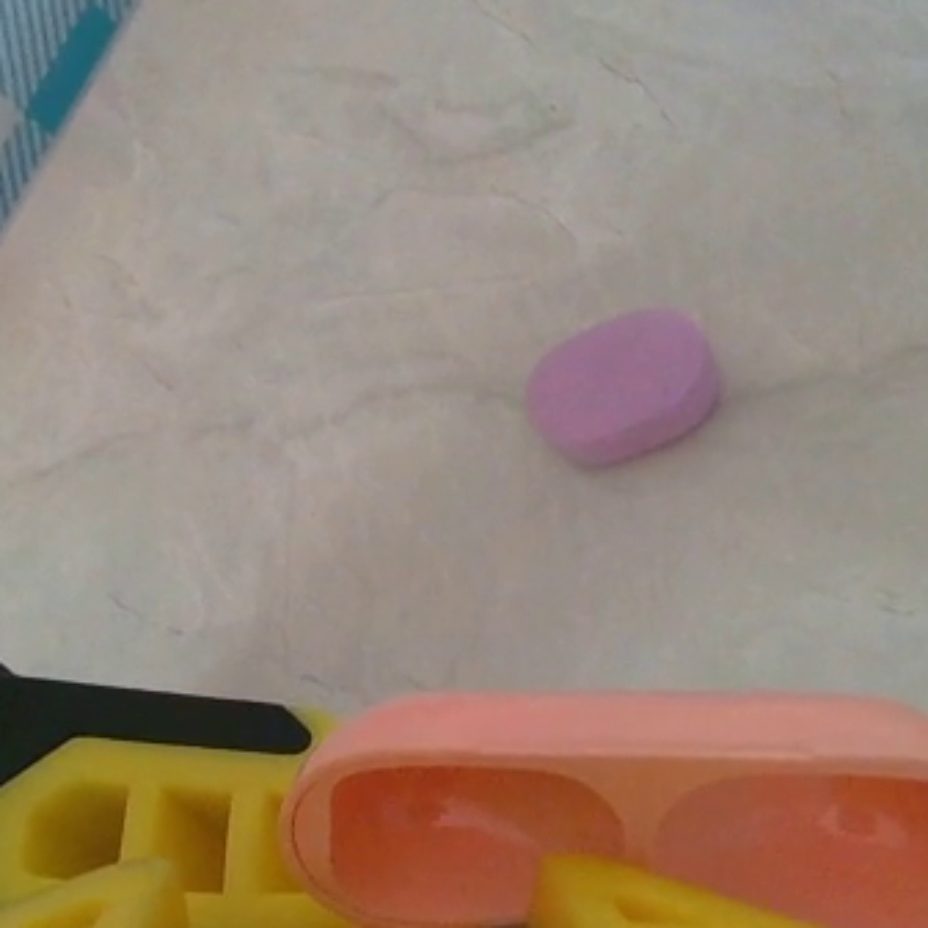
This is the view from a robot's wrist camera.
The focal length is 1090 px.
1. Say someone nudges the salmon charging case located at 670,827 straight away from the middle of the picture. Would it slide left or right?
right
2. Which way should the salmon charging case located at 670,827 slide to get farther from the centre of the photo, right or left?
right
